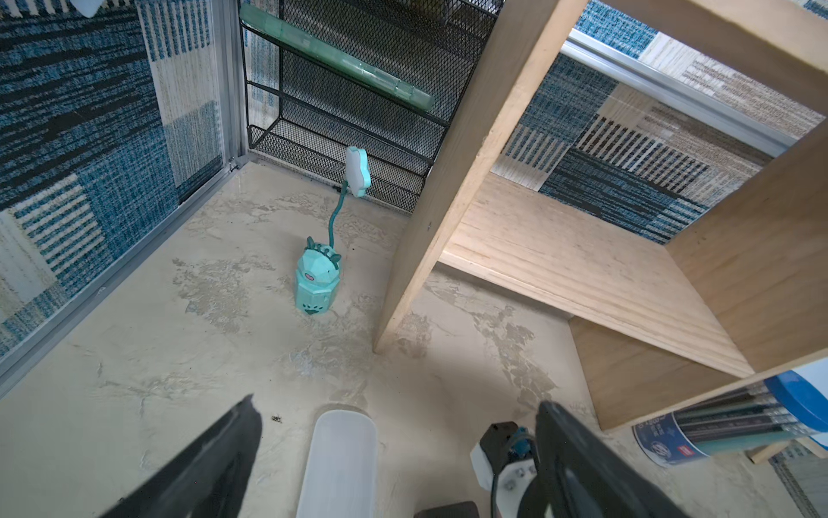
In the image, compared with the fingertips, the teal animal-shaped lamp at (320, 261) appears higher.
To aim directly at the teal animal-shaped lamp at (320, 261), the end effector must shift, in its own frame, down.
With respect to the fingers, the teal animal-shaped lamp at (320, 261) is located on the left.
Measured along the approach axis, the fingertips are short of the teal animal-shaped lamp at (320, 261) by 27.0 centimetres.
